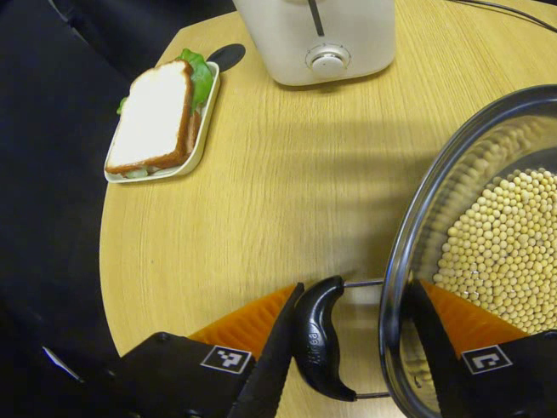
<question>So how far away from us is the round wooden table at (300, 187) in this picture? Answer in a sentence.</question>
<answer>The estimated depth of the round wooden table at (300, 187) from the camera is 20.8 cm.</answer>
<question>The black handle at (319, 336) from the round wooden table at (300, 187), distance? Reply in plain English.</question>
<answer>Straight-line distance, the black handle at (319, 336) to the round wooden table at (300, 187): 13.0 cm.</answer>
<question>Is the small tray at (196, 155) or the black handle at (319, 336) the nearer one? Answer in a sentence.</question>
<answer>Between the small tray at (196, 155) and the black handle at (319, 336), the one more in the foreground is the black handle.</answer>
